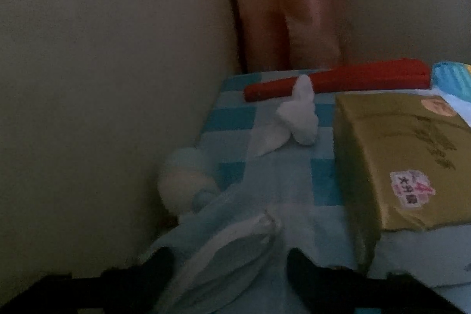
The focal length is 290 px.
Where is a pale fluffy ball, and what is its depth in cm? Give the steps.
Pixel: (181, 182)
Opposite edges: (161, 201), (210, 161)
Span in the image = sqrt((210 - 161)**2 + (201 - 161)**2) = 63 px
True span ~ 4.2 cm
Depth = focal length * true span / span in the image = 290 * 4.2 / 63 = 19.3 cm
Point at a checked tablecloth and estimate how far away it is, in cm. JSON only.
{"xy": [273, 188], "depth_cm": 21.5}
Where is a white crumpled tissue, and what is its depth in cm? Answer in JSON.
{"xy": [296, 114], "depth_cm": 24.2}
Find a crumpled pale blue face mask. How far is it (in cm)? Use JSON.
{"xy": [218, 270], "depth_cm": 14.1}
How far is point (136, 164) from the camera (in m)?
0.179
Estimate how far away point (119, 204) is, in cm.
16.0
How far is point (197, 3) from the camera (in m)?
0.291
